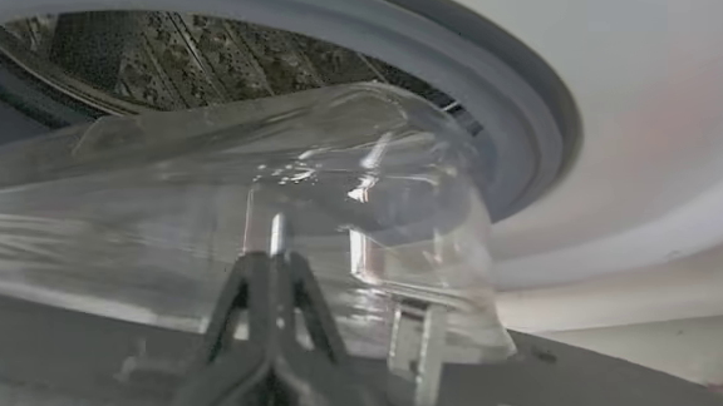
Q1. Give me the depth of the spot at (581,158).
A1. 29.0 centimeters

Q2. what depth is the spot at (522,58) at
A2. 21.7 centimeters

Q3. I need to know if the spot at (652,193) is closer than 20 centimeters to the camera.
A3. No

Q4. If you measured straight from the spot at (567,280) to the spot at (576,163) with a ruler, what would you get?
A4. 16.0 centimeters

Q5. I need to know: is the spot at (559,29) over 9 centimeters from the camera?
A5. Yes

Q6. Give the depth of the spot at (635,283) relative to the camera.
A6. 42.9 centimeters

